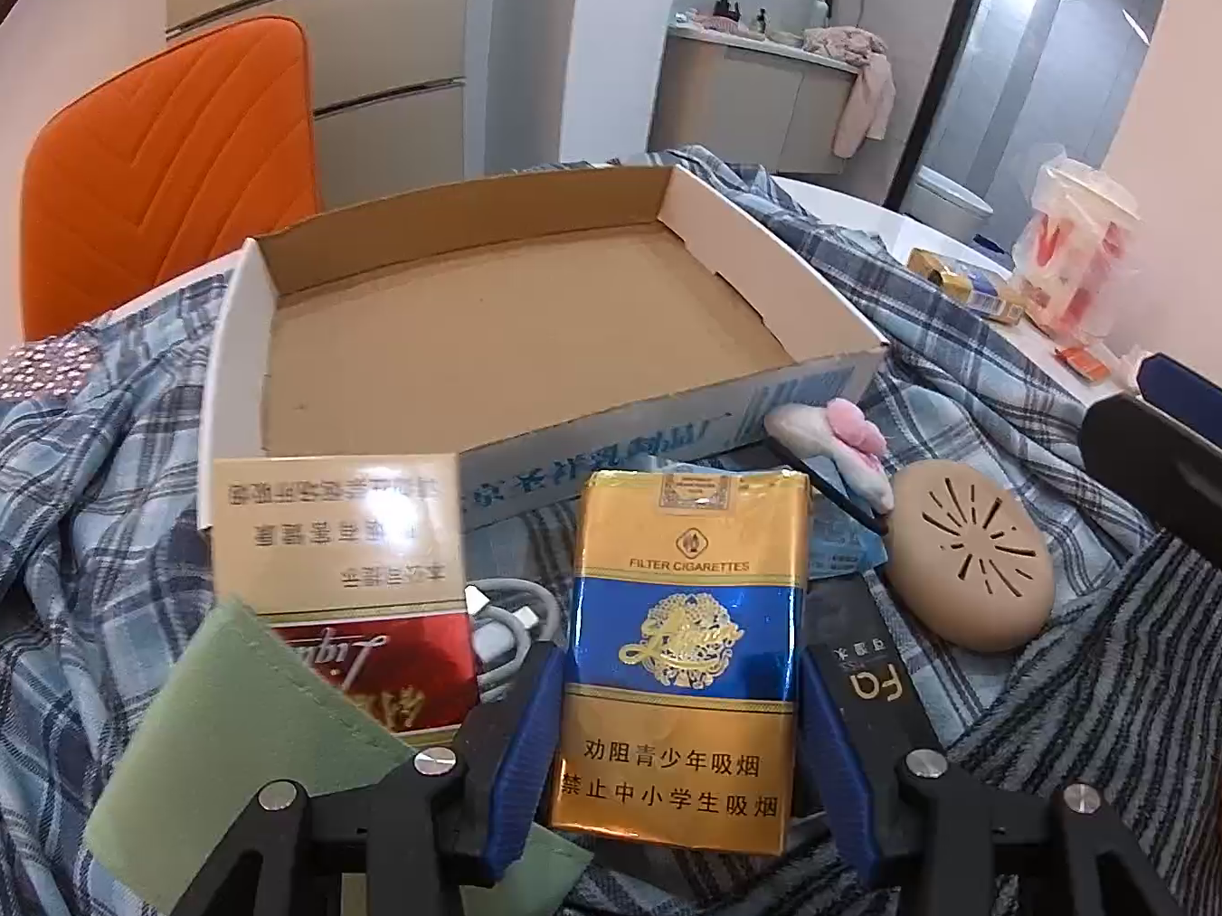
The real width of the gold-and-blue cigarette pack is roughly 4.8 cm.
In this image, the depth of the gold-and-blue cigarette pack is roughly 10.8 cm.
